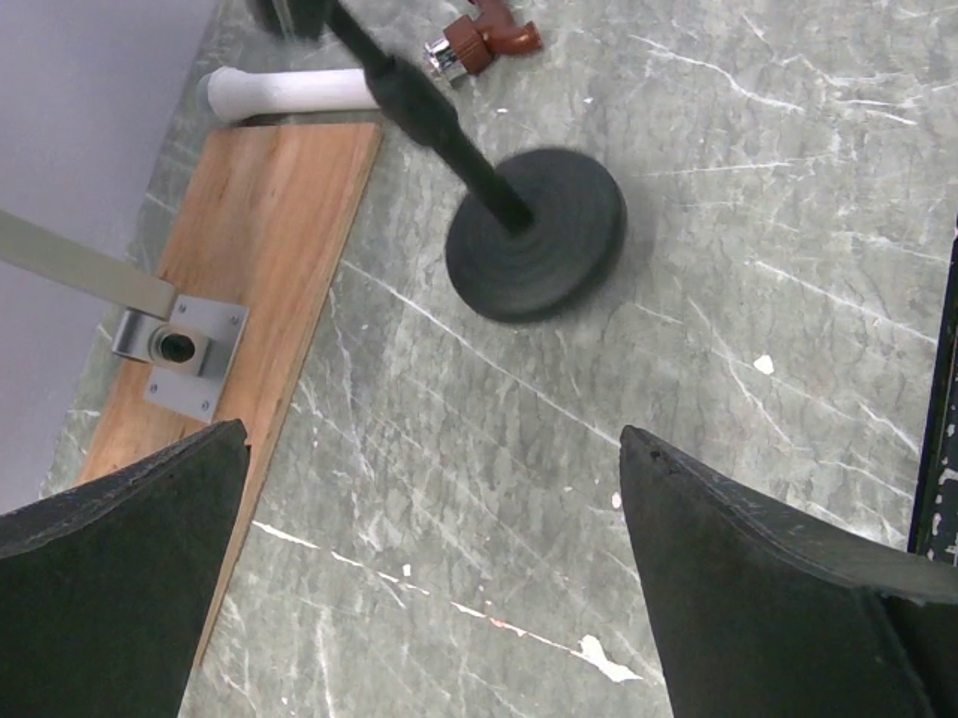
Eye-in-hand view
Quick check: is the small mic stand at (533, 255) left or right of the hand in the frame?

Right.

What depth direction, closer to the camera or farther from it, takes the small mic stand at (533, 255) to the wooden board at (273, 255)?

Farther.

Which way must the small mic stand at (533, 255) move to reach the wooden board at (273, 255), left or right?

Left.

